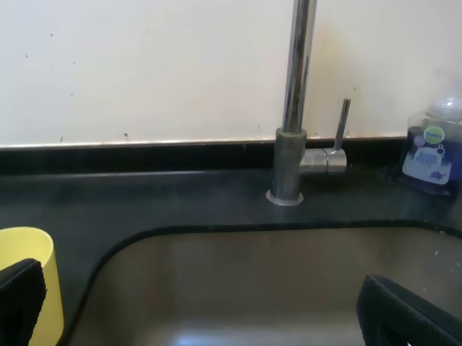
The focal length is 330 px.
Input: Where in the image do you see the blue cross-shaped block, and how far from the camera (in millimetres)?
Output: The camera can't see the blue cross-shaped block from here.
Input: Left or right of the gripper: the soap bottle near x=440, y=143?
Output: Right, I think.
